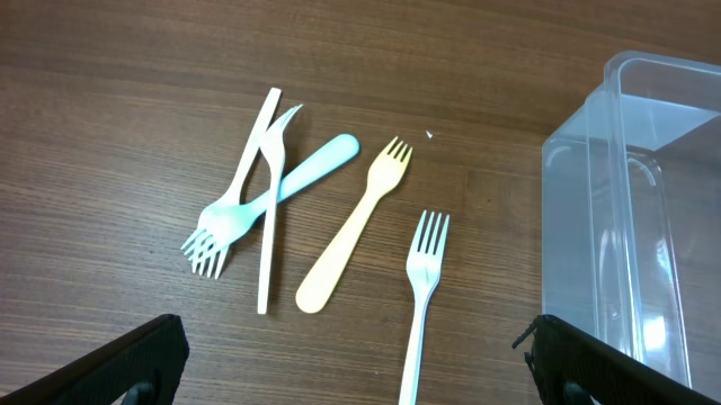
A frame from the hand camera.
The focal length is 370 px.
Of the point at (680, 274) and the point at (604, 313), the point at (604, 313) is higher.
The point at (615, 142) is 94 millimeters above the table.
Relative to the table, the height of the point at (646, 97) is 71 millimeters.
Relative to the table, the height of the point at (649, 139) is 25 millimeters.
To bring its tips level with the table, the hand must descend 176 millimeters.
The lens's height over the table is 277 millimeters.
